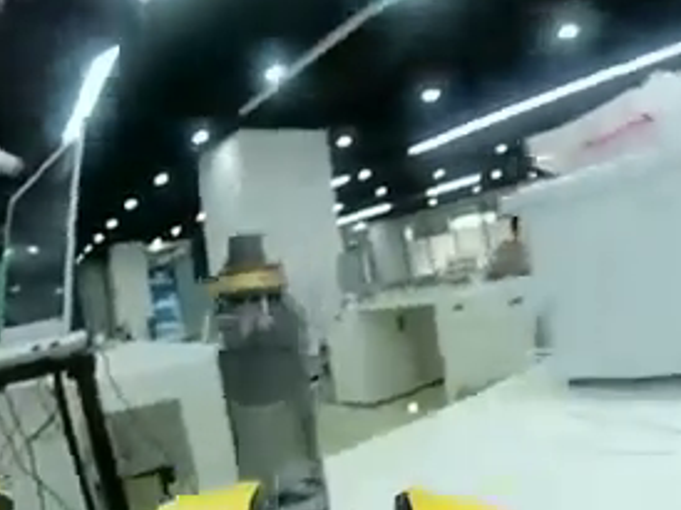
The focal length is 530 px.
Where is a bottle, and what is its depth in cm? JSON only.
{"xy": [264, 386], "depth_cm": 40.2}
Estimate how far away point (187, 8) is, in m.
3.313
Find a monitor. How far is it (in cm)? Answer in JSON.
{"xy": [41, 245], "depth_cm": 64.4}
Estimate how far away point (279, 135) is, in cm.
552.7
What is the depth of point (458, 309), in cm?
303.0
